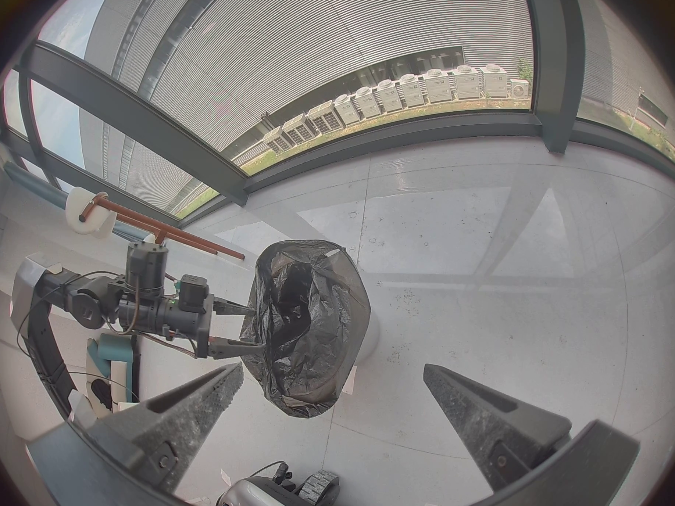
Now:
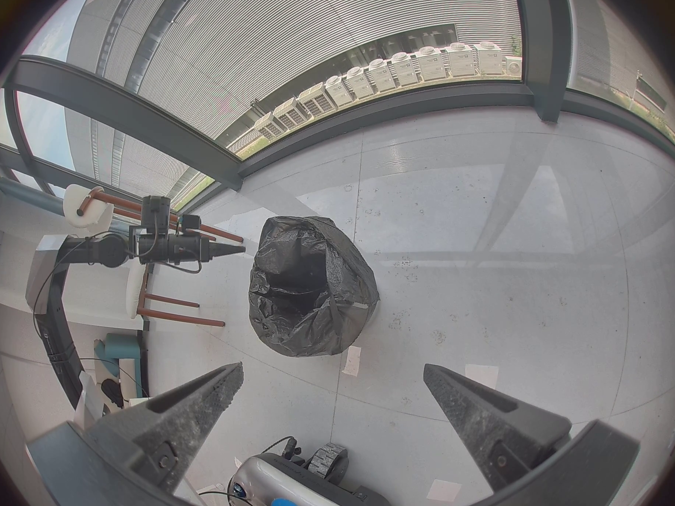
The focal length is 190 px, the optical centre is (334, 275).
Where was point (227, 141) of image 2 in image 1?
[235, 151]
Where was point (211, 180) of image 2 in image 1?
[216, 193]
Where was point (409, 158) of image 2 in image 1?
[415, 188]
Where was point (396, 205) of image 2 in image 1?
[400, 236]
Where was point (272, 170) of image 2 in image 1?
[278, 189]
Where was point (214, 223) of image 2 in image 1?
[217, 232]
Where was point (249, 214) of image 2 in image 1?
[253, 227]
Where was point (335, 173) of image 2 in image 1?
[340, 198]
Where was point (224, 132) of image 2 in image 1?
[233, 142]
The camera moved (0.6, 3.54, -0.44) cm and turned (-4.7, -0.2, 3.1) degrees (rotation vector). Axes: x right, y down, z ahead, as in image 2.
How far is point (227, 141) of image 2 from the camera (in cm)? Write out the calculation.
Same point in image 1: (235, 151)
Lens distortion: too large to triangulate
Depth ≈ 80.6 cm
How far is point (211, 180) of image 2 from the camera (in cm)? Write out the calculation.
Same point in image 1: (216, 193)
Lens distortion: too large to triangulate
Depth ≈ 118.8 cm
